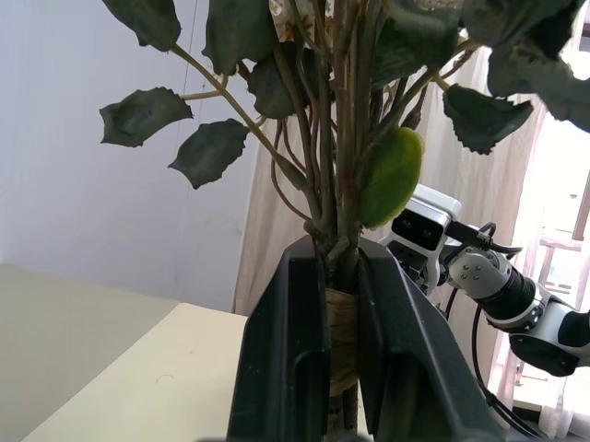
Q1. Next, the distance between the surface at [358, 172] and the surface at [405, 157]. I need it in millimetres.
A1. 11

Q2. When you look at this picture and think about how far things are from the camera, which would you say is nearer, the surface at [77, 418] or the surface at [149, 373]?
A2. surface at [77, 418]

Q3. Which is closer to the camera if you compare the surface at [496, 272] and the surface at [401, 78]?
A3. surface at [401, 78]

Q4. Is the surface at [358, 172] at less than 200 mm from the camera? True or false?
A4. true

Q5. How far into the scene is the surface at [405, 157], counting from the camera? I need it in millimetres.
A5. 81

